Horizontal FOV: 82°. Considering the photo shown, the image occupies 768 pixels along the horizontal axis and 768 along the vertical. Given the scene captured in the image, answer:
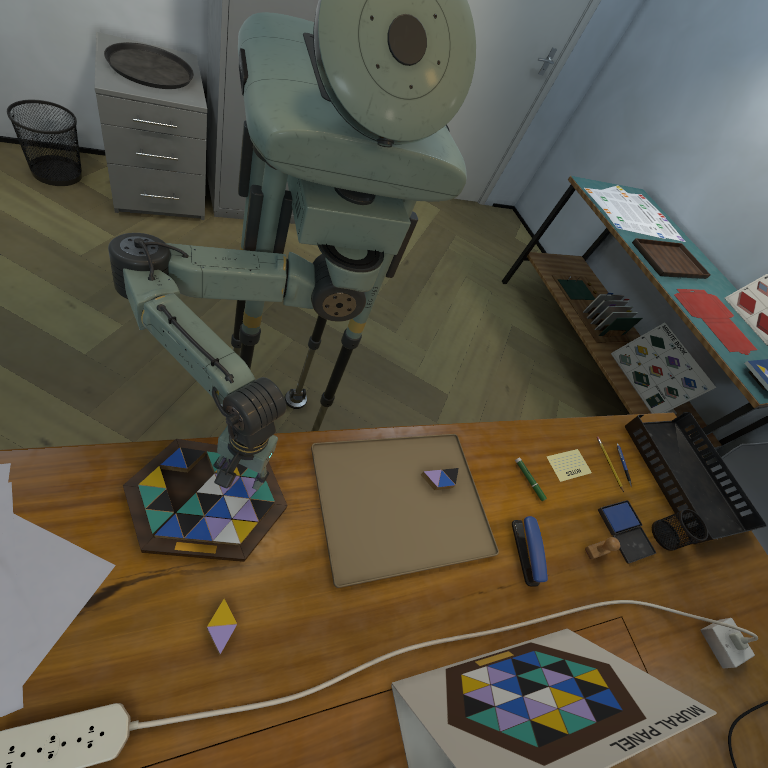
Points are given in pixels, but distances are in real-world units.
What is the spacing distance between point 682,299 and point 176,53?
2.64 m

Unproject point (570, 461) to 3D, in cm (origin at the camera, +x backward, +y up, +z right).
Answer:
(-125.8, -22.0, 52.9)

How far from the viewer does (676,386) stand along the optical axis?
2.27 meters

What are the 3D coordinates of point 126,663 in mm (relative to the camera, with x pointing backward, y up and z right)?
(-698, -440, -405)

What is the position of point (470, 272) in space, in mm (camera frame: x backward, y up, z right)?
(-2973, 747, 579)

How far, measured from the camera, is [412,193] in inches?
31.23

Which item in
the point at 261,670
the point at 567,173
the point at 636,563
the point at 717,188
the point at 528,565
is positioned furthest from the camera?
the point at 567,173

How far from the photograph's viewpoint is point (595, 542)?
1.13m

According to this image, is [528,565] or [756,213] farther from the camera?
[756,213]

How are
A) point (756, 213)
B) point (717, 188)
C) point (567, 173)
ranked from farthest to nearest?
1. point (567, 173)
2. point (717, 188)
3. point (756, 213)

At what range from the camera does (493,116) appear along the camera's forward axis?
2.98 m

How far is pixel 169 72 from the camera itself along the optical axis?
2.00m

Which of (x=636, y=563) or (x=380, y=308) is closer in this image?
(x=636, y=563)

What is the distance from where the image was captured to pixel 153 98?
1.86m

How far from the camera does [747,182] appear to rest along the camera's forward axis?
7.331ft

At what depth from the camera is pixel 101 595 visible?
0.74 m

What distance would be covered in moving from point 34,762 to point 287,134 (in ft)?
3.07

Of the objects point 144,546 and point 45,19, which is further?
point 45,19

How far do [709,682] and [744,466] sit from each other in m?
1.06

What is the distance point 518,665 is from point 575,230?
3059 millimetres

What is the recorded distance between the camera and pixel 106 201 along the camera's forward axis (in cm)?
225.7

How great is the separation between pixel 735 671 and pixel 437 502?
81.3 centimetres

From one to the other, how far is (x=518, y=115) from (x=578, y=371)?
1798 millimetres
